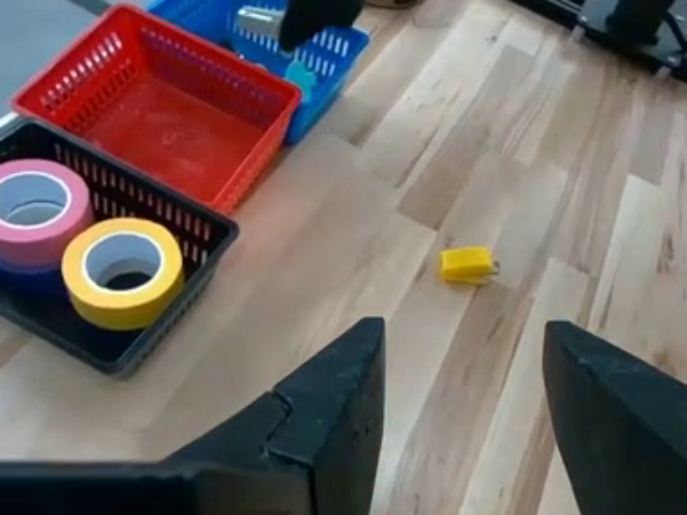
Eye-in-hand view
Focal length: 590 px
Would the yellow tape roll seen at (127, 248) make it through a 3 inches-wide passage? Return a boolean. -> True
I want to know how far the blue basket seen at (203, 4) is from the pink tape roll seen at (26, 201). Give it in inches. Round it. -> 9 inches
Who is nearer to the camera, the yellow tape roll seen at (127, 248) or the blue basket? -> The yellow tape roll
